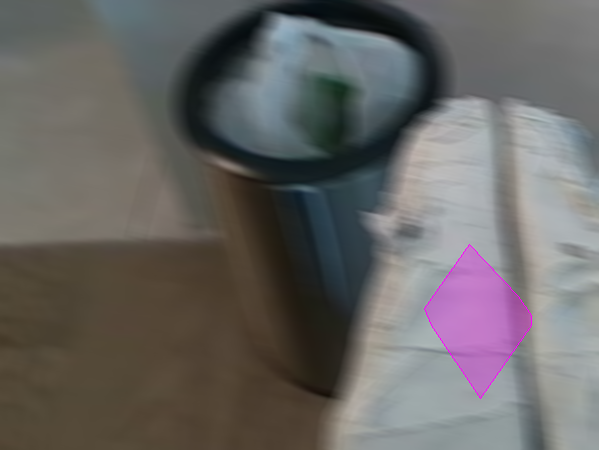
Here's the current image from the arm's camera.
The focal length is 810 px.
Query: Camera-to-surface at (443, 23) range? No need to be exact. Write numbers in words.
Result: one thousand one hundred sixty-six millimetres
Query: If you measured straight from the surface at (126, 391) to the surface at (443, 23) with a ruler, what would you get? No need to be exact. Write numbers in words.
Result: six hundred seventy millimetres
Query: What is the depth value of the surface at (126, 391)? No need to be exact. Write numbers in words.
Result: eight hundred seventy-five millimetres
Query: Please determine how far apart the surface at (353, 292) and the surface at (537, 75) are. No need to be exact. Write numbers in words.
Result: five hundred forty-one millimetres
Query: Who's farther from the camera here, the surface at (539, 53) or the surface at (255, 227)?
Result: the surface at (539, 53)
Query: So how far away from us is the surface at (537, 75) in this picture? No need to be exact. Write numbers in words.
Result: one thousand sixty-six millimetres
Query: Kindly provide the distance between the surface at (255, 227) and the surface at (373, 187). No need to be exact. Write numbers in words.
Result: ninety-seven millimetres
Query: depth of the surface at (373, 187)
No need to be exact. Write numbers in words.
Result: five hundred ninety-two millimetres
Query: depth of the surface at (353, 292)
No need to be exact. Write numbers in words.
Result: six hundred seventy-nine millimetres
